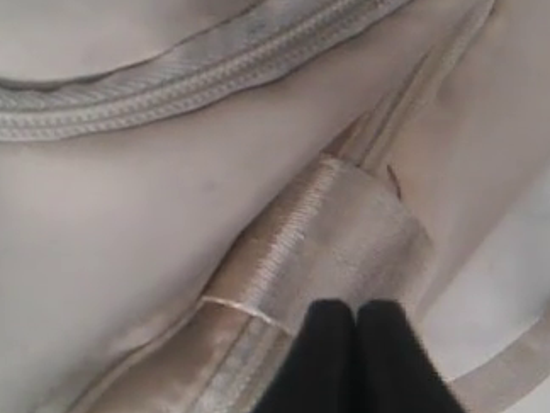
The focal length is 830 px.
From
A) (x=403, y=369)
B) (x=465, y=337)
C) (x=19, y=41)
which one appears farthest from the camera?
(x=465, y=337)

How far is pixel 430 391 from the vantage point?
91 mm

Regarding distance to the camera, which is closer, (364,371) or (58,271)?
(364,371)

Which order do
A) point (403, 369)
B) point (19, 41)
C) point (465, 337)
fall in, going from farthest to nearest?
point (465, 337)
point (19, 41)
point (403, 369)

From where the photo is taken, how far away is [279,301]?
15.1 centimetres

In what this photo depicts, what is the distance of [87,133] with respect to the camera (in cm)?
13.3

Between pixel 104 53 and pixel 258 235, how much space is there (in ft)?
0.143

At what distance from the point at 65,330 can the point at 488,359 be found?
7.93 inches

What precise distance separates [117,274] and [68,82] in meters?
0.033

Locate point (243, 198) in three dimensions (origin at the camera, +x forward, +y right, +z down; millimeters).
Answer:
(147, -5, -2)

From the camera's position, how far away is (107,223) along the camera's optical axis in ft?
0.453

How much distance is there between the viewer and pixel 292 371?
9.6 cm

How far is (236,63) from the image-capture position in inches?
5.31

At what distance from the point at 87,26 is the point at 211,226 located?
39mm

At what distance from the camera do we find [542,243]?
0.311 meters

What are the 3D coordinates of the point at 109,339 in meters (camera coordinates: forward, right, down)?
(0.145, -0.027, 0.022)

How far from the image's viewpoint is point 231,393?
0.149 meters

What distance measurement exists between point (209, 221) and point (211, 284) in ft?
0.042

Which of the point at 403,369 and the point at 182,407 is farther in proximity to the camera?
the point at 182,407

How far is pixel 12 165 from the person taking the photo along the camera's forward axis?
0.133 metres

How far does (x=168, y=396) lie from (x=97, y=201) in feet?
0.119

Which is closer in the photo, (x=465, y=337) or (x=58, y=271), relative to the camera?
(x=58, y=271)

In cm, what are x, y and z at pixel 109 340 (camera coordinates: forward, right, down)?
(14.5, -2.7, 2.2)
